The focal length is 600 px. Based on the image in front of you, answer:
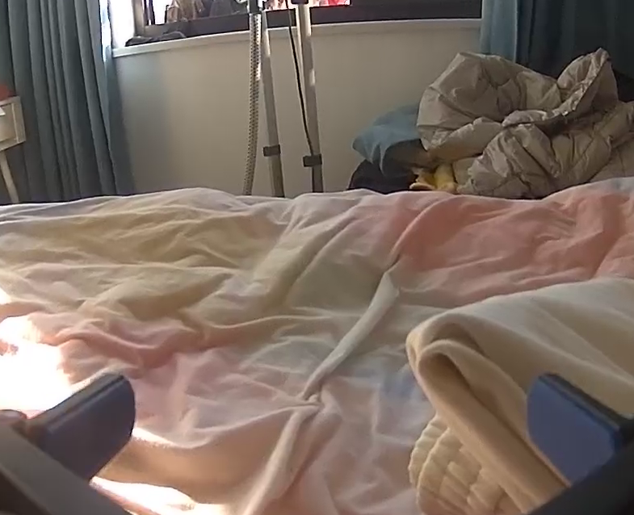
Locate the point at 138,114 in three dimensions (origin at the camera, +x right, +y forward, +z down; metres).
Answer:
(-0.601, 1.926, -0.477)

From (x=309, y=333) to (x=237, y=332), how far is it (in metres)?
0.06

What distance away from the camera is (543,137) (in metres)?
1.23

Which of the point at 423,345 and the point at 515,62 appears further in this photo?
the point at 515,62

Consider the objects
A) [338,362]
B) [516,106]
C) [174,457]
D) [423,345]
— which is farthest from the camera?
[516,106]

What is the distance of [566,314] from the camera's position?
27.7 centimetres

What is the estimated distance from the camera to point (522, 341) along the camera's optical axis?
228mm

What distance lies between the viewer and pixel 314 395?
15.91 inches

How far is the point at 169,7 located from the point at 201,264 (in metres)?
1.69

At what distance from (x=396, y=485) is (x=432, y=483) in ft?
0.19

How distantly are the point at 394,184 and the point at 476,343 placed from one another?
1283 millimetres

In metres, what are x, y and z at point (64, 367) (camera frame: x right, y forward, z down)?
(-0.195, 0.433, 0.086)

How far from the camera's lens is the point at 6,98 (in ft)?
5.79

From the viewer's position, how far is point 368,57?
1.74m

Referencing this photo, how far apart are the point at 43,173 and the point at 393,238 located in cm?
172.1

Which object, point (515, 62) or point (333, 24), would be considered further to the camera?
point (333, 24)

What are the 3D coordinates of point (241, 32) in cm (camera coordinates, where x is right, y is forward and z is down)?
(-25.0, 187.6, -73.6)

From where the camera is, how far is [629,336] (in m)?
0.27

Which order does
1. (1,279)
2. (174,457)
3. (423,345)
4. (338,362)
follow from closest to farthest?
(423,345)
(174,457)
(338,362)
(1,279)

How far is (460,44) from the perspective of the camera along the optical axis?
1676mm

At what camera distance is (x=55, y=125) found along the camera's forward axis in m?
1.89

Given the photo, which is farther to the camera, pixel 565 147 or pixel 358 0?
pixel 358 0

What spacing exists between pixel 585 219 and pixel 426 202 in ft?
0.61
